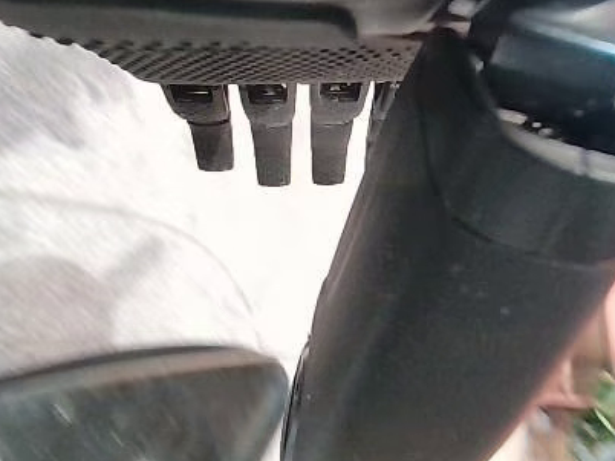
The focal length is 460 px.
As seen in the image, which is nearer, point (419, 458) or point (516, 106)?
point (516, 106)

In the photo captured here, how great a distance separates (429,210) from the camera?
0.05 meters

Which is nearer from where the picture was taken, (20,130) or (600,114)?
(600,114)

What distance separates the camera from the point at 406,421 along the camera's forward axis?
0.231ft

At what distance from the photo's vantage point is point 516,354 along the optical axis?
0.06 m

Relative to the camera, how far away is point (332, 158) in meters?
0.17

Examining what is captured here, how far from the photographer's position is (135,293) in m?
0.61

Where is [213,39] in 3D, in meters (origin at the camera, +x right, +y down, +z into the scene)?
(-0.013, -0.026, 0.061)

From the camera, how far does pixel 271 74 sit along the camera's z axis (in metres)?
0.09

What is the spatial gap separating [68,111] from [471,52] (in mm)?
595

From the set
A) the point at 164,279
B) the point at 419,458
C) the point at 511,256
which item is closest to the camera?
the point at 511,256

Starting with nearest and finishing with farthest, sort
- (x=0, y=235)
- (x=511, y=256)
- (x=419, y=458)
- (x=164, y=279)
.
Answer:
(x=511, y=256) < (x=419, y=458) < (x=0, y=235) < (x=164, y=279)

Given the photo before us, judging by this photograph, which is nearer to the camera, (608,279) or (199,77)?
(608,279)

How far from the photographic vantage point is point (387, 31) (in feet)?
0.20

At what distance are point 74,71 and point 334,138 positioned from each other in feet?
1.70

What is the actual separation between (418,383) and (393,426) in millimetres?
11

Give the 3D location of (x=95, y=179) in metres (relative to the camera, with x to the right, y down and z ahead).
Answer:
(-0.266, -0.063, 0.572)

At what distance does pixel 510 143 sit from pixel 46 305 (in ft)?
1.86

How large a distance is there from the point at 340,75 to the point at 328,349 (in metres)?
0.05

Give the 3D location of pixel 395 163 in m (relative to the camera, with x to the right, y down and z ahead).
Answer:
(0.011, -0.008, 0.057)

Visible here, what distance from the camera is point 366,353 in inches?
2.54

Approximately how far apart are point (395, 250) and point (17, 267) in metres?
0.54

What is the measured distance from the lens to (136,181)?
0.62 m
